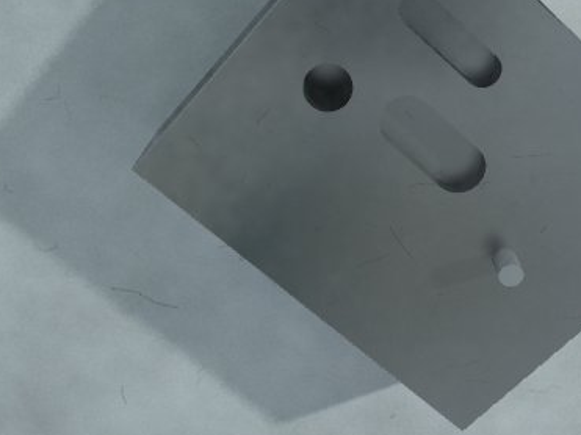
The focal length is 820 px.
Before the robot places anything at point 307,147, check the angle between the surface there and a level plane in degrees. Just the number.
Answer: 0
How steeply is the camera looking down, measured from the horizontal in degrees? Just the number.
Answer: 66
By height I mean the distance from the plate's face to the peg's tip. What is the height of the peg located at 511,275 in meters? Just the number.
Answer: 0.01
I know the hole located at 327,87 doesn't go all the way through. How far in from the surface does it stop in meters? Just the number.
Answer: 0.02
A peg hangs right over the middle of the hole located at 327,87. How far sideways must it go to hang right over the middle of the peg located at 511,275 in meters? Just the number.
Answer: 0.07
